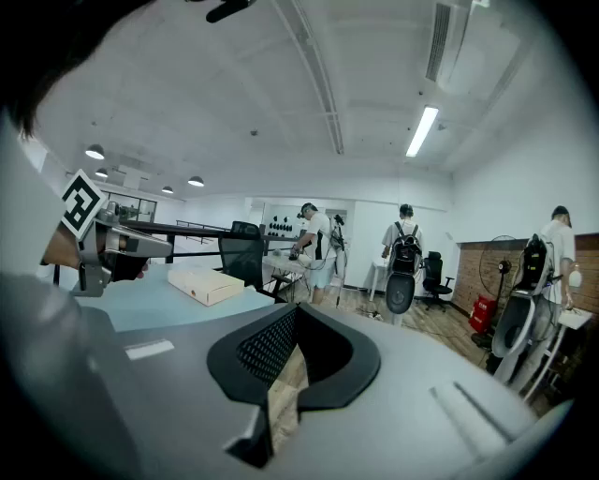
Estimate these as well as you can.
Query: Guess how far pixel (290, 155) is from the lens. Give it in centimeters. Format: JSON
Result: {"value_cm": 379}
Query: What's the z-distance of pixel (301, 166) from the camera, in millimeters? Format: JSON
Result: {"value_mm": 3644}
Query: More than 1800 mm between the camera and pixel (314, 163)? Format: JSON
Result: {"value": true}
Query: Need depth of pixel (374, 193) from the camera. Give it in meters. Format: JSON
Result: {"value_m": 2.99}
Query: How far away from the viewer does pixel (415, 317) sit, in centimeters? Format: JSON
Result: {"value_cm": 179}
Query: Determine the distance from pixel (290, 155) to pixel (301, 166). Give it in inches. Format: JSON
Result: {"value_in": 22}
